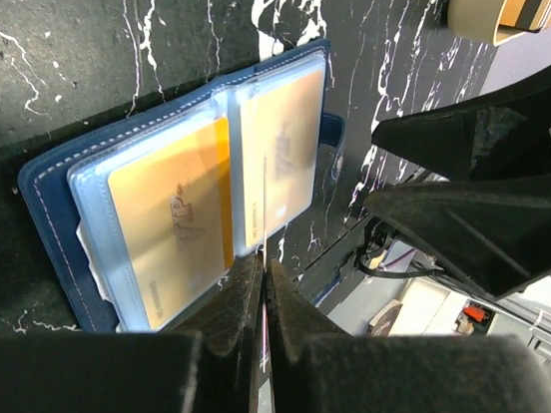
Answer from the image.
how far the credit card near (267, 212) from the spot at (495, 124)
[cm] 13.1
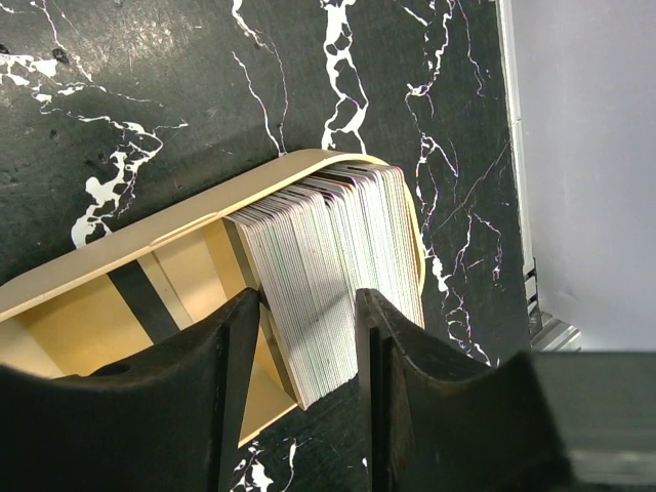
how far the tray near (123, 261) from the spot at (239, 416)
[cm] 6.3
